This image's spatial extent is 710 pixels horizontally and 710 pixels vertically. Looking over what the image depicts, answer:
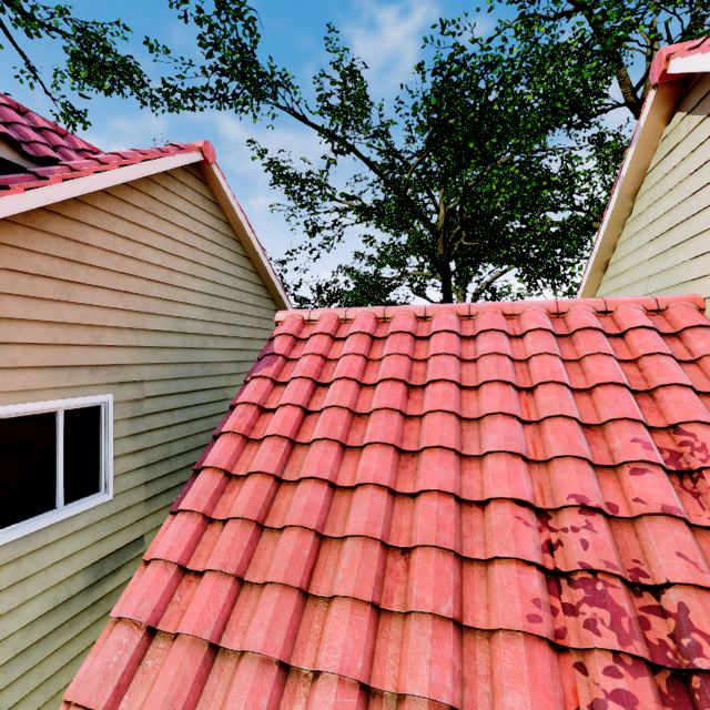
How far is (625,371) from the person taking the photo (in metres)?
3.56

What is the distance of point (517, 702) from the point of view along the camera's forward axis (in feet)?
6.51

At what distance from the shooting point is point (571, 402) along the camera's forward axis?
11.0 feet

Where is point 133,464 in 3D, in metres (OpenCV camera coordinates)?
(-3.14, 1.55, 5.04)

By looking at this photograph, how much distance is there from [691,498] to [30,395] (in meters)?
6.15

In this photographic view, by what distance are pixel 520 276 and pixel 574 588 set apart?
60.7 feet

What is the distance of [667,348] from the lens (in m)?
3.57

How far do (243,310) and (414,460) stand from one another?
556 centimetres

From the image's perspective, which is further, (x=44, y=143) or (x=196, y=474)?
(x=44, y=143)

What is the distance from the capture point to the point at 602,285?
6.75 m

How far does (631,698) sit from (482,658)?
0.76 meters

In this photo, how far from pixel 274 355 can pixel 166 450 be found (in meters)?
2.60

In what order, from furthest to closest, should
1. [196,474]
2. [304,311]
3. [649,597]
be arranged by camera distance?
[304,311], [196,474], [649,597]

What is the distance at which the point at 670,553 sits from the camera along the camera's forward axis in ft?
7.70

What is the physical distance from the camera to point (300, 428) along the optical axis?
3.81 m

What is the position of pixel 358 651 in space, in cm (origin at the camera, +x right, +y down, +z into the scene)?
(3, 192, 229)

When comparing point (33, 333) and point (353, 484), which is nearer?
point (353, 484)

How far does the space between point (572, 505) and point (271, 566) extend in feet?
7.76

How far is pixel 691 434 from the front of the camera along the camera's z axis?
2.90 m

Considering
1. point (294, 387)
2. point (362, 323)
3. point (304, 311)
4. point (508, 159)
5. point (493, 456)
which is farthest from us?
point (508, 159)

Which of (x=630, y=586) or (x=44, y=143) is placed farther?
(x=44, y=143)

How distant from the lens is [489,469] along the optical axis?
119 inches

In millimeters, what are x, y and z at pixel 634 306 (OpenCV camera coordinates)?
(3245, -561, 4129)
